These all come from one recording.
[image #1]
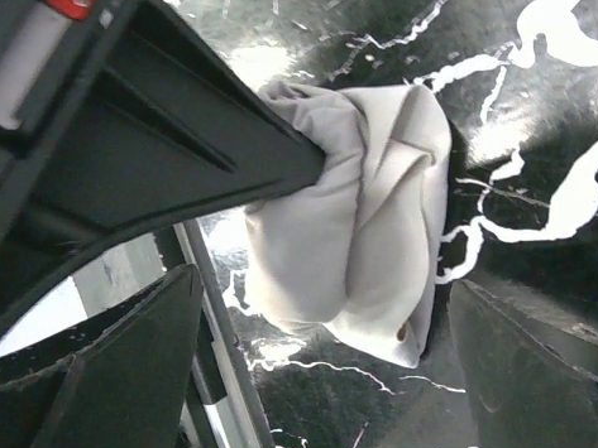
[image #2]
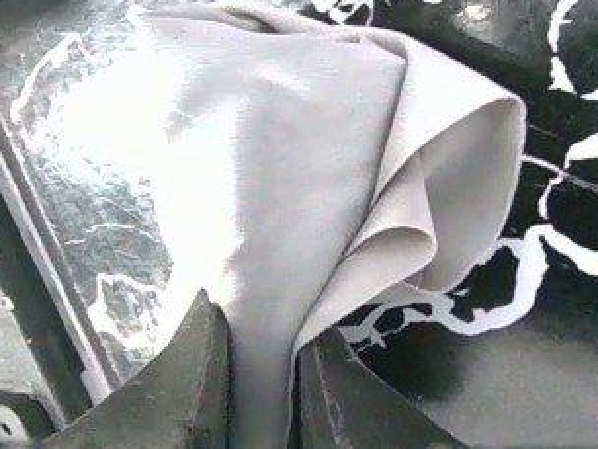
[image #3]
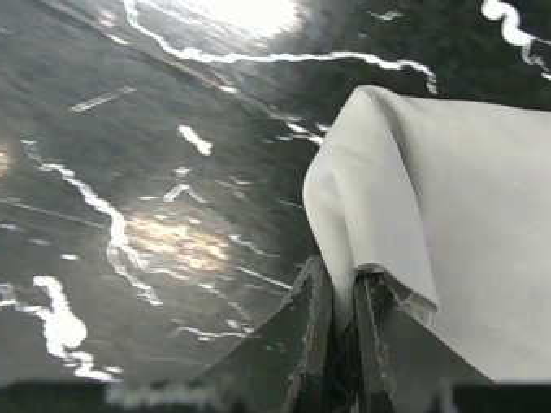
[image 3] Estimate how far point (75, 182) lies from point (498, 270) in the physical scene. 10.4 cm
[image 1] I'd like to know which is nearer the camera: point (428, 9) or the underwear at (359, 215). point (428, 9)
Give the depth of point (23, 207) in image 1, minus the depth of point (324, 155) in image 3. -3.9 cm
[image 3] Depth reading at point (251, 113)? 14.7 cm
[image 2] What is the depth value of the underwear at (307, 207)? 11.7 cm
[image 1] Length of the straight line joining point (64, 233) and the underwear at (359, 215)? 9.7 cm
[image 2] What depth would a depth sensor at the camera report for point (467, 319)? 14.3 cm
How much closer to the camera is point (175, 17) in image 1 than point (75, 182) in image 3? 2.9 cm
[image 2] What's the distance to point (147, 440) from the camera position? 7.7 cm
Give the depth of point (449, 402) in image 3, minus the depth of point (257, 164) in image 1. -12.3 cm
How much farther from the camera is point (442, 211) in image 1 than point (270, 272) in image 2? 4.2 cm
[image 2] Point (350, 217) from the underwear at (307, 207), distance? 0.7 cm
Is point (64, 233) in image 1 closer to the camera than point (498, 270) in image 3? yes
